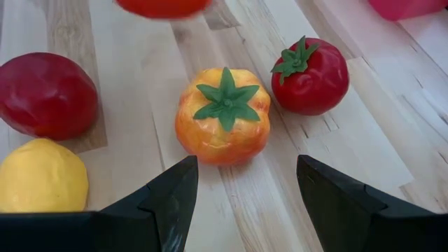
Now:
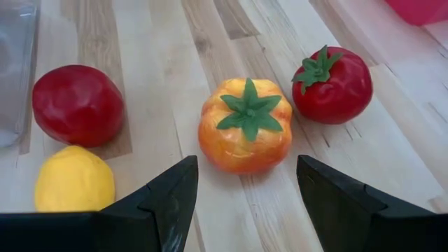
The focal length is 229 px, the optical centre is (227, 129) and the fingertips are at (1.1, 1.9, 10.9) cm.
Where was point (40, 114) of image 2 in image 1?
[1, 105]
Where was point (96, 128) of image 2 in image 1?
[67, 120]
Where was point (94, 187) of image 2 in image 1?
[63, 182]
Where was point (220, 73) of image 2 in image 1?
[199, 63]
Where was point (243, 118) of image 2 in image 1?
[220, 108]
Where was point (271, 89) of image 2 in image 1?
[249, 79]
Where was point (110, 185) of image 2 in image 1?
[83, 179]
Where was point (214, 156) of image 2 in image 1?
[191, 147]
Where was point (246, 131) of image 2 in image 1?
[223, 122]
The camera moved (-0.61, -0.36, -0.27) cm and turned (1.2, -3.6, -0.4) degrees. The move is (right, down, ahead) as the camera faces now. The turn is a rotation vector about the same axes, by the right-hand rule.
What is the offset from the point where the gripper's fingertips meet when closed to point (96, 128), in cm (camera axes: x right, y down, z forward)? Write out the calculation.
Match in image 1: (67, 120)
Lens distortion: small
With the camera's turn undone = (67, 120) rotated by (-1.2, 3.6, 0.4) degrees = (88, 124)
Shift in x = 88 - 96 = -8 px, too small to triangulate
Depth ≈ 18.6 cm
Right of the camera ≈ -10.8 cm
Down from the camera ≈ -0.1 cm
From the fingertips = (right, down, depth) - fingertips = (-10.8, -0.1, 18.6) - (1.1, 1.9, 10.9) = (-11.9, -2.0, 7.7) cm
If I closed now, would that point be between the fingertips? no
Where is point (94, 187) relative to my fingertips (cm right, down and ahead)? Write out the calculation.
Match in image 1: (63, 182)
Lens distortion: small
With the camera's turn undone = (63, 182) rotated by (-1.2, 3.6, 0.4) degrees = (83, 184)
Shift in x = 83 - 94 = -11 px
Pixels from centre = 83 - 227 = -144 px
Depth = (focal length * move right - pixels from centre * move ahead) / shift = (229 * (-0.61) - (-144) * (-0.27)) / (-11) = (-139.69 - 38.88) / (-11) = -178.57 / (-11) = 16.2 cm
Right of the camera ≈ -9.6 cm
Down from the camera ≈ 4.2 cm
From the fingertips = (right, down, depth) - fingertips = (-9.6, 4.2, 16.2) - (1.1, 1.9, 10.9) = (-10.7, 2.3, 5.3) cm
If I closed now, would that point be between the fingertips? no
